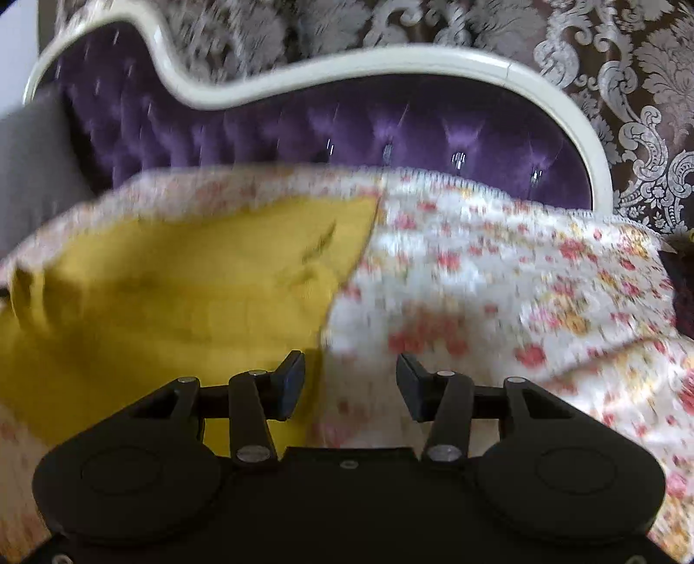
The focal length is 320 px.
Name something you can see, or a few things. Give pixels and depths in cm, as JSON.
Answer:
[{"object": "bedspread", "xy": [498, 295], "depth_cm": 25.0}]

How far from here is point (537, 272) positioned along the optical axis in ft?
0.890

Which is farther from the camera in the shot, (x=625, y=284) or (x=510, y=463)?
(x=625, y=284)

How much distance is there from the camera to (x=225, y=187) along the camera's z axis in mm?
466

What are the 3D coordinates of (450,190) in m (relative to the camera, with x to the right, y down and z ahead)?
(0.120, -0.116, 0.369)

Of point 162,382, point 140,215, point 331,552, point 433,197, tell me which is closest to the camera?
point 331,552

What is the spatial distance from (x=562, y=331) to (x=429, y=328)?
0.110 meters

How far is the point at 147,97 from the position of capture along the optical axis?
535mm

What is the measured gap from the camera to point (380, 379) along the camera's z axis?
0.194 m

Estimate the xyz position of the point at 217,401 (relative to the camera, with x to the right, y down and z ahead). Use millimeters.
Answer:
(-39, 33, 83)

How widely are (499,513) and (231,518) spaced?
0.044 metres

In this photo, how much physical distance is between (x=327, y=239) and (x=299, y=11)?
455mm

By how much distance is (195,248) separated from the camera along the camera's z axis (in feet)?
1.012

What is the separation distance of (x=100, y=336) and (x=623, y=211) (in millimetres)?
664

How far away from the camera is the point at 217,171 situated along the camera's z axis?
527mm

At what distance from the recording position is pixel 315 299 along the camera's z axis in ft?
0.773

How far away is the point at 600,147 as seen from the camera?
0.317 m

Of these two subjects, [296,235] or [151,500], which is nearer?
[151,500]
